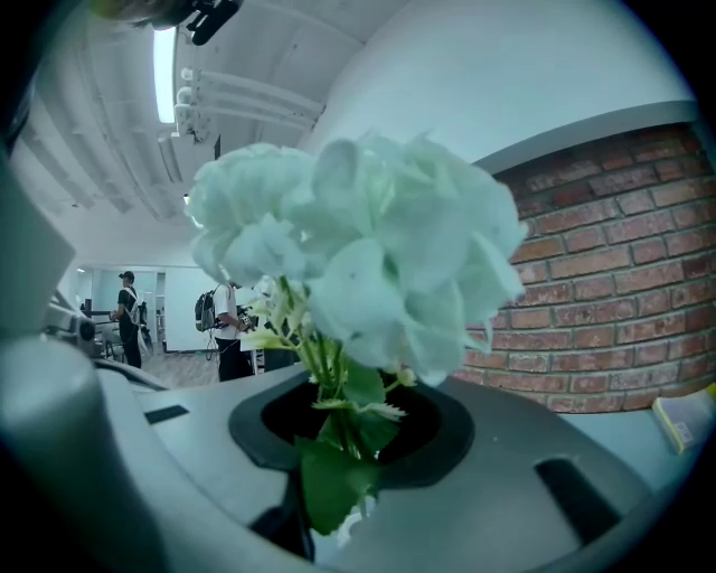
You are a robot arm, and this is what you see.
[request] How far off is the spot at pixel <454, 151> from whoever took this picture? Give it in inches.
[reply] 13.8 in
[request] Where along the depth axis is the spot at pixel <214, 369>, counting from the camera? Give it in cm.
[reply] 226.8 cm
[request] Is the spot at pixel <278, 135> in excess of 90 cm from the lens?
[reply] Yep
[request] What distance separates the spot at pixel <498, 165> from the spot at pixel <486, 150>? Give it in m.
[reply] 0.058 m
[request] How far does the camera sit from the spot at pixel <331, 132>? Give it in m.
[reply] 0.958 m
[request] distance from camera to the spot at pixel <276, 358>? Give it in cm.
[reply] 100.5 cm
